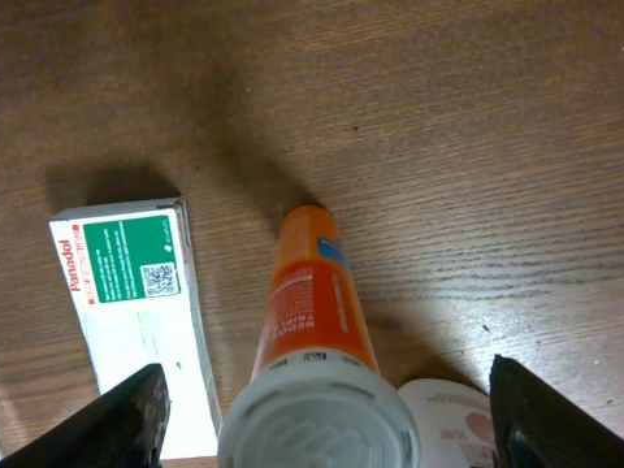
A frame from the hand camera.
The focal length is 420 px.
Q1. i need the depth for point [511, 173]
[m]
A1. 0.194

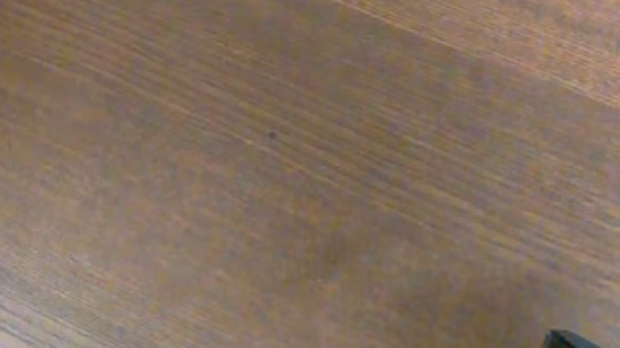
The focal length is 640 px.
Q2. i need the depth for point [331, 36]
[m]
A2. 0.393

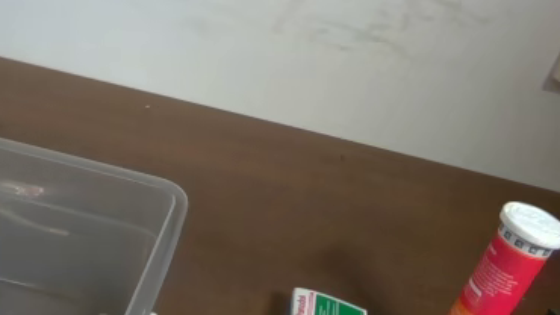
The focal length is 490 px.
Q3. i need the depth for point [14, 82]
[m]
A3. 0.548

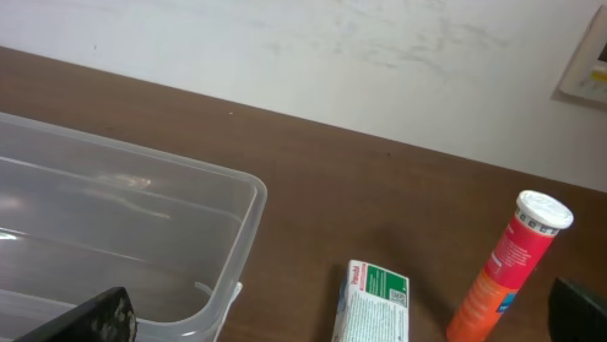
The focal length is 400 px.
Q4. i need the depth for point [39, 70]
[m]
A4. 0.578

